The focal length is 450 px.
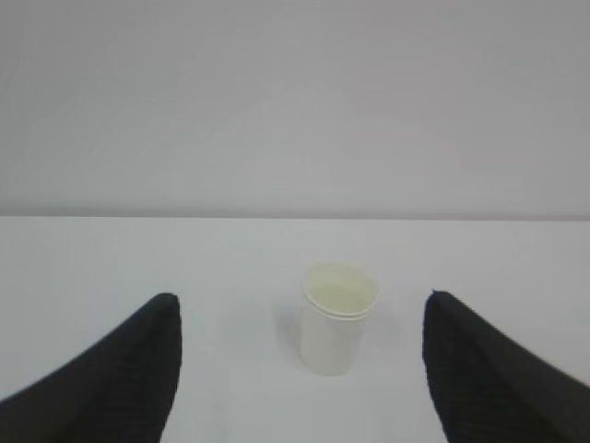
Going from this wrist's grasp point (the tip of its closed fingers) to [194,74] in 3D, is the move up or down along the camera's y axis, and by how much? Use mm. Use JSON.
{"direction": "up", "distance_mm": 185}

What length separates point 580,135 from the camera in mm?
654

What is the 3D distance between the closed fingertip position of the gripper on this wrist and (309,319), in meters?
0.285

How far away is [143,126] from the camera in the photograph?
0.557 m

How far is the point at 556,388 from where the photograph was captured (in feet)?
0.246

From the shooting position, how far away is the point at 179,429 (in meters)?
0.353

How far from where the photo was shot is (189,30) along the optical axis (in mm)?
500

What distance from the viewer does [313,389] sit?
398 mm

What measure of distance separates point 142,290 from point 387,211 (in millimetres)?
373

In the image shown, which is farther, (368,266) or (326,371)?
(368,266)

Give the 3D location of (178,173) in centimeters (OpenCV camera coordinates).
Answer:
(-15.4, -4.4, 60.1)

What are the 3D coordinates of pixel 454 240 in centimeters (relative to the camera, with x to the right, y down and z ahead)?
(22.4, 4.7, 64.1)

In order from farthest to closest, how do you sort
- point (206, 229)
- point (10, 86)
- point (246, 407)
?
point (206, 229) → point (10, 86) → point (246, 407)

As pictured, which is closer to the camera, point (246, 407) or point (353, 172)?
point (246, 407)

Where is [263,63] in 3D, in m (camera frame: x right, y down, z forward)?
(-0.037, -0.168, 0.532)

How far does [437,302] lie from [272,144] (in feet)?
1.643

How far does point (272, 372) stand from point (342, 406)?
0.222ft

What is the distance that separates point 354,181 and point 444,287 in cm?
19.2

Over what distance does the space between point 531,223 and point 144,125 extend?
584 mm

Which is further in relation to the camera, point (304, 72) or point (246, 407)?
point (304, 72)

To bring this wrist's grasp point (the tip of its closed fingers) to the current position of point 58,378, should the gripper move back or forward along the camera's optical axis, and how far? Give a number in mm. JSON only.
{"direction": "back", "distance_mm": 41}

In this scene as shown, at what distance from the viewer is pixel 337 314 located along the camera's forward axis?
374 millimetres

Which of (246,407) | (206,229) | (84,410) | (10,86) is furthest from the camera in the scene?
(206,229)

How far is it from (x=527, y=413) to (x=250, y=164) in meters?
0.554

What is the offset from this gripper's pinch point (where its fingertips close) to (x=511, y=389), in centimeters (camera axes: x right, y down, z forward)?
(3.4, -0.1, -4.5)

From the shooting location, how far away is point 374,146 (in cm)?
61.9

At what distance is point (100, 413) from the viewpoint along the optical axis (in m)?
0.075
